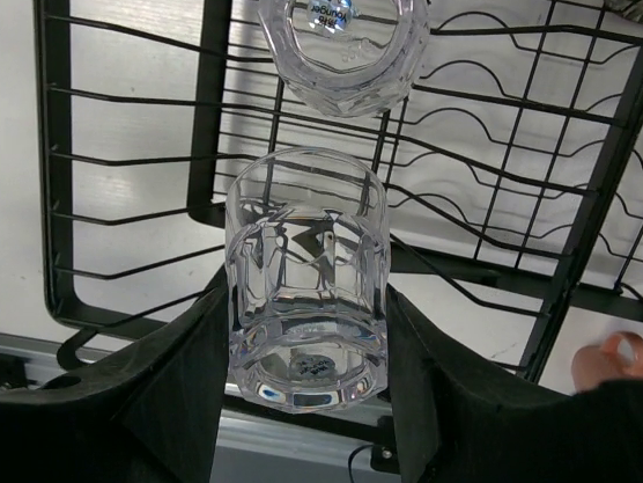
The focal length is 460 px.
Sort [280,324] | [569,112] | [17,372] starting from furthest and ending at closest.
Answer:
[17,372]
[569,112]
[280,324]

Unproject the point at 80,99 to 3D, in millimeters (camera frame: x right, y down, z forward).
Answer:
(-221, -130, 415)

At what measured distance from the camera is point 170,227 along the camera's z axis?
44.7 centimetres

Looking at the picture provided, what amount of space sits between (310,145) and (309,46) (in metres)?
0.26

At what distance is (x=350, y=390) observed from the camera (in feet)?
0.48

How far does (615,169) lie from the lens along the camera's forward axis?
15.2 cm

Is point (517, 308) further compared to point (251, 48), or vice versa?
point (517, 308)

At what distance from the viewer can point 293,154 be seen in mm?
156

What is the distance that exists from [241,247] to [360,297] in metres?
0.04

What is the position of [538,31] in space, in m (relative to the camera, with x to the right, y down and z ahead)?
(0.161, -0.156, 0.335)

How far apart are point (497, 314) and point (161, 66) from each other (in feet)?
1.27

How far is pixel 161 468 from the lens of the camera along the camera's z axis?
0.09 m

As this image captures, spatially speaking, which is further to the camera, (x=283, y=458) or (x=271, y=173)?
(x=283, y=458)

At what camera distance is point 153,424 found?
0.08 meters

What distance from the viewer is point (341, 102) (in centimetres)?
14.4

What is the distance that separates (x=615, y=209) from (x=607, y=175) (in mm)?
264

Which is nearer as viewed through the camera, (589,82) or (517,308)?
(589,82)

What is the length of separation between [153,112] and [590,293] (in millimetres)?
417

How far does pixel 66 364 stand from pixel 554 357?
1.429 ft

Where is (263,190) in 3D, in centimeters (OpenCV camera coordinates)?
(-1.9, -1.7, 15.2)

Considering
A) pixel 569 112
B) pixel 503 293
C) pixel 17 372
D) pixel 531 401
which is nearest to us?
pixel 531 401

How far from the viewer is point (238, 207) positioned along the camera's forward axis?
15.2 centimetres

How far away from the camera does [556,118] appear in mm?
355
